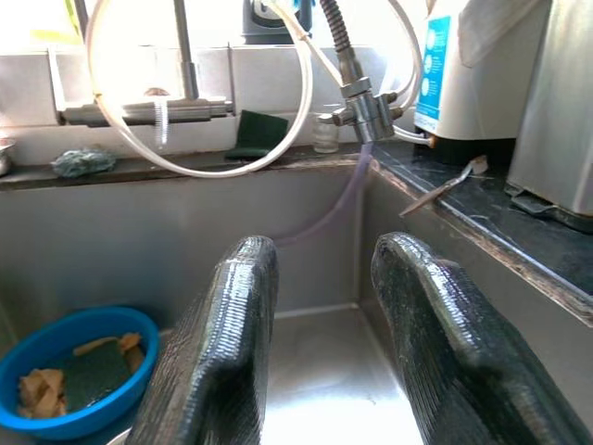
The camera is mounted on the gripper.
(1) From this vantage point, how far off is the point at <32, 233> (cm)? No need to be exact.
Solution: Approximately 41 cm.
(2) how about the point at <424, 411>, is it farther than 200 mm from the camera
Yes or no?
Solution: No
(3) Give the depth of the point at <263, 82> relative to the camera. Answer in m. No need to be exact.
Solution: The camera is 0.45 m from the point at <263, 82>.
